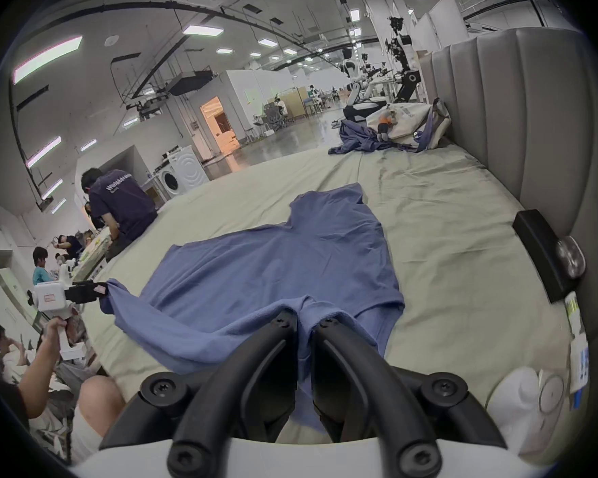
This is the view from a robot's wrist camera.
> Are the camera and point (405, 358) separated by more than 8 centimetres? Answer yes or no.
yes
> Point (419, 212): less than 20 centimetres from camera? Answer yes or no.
no
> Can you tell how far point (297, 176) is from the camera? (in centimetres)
65.8 centimetres
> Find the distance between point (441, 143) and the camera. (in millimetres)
483 millimetres
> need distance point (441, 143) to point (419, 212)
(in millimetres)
409 millimetres
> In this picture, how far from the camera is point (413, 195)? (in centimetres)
35.7 centimetres
